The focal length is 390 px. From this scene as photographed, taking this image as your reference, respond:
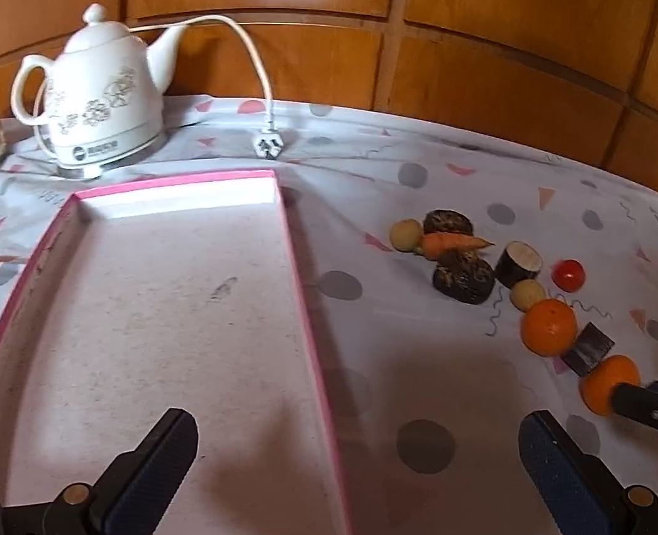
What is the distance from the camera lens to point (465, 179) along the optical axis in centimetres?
38.2

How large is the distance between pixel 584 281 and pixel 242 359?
11.21 inches

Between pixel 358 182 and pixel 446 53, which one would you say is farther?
pixel 446 53

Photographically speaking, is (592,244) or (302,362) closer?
(302,362)

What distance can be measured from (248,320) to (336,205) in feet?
0.488

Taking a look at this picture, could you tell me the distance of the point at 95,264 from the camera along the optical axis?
0.824ft

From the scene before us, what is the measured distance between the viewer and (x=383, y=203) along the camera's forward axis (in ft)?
1.119

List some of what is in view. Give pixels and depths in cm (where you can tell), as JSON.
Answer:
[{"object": "loose plug", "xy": [270, 145], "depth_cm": 40.3}, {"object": "shallow pink-rimmed tray", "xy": [304, 340]}, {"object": "white kettle", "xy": [103, 111], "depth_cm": 33.3}, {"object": "orange", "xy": [603, 378], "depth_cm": 18.6}]

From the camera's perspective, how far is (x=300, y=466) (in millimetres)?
157

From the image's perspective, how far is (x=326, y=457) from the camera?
0.503 ft

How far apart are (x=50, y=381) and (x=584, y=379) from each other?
33.2 cm

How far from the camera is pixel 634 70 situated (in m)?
0.393

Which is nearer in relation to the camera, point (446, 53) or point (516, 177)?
point (516, 177)

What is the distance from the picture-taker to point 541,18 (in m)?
0.383

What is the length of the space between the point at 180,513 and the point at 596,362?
251 millimetres

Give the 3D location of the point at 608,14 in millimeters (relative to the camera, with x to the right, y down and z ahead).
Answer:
(382, -374, 350)

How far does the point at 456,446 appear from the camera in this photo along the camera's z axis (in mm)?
172

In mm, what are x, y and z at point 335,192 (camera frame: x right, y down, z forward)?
(5, -67, 343)
